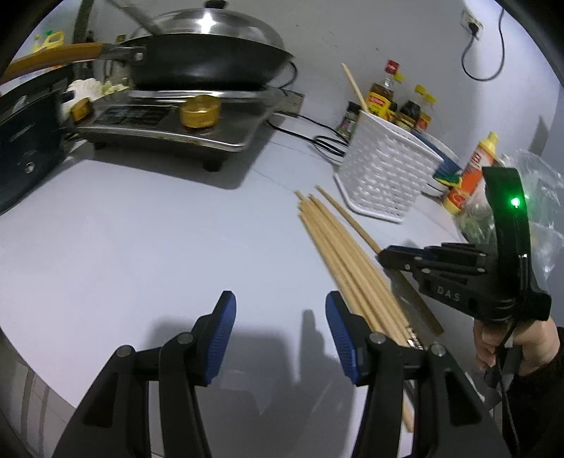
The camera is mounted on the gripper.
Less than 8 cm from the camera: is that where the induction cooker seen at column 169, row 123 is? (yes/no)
no
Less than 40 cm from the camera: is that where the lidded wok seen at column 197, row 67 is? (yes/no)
yes
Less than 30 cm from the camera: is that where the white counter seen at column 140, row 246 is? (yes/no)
yes
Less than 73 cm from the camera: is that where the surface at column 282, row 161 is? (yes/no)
yes
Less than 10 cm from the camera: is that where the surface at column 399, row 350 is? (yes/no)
yes
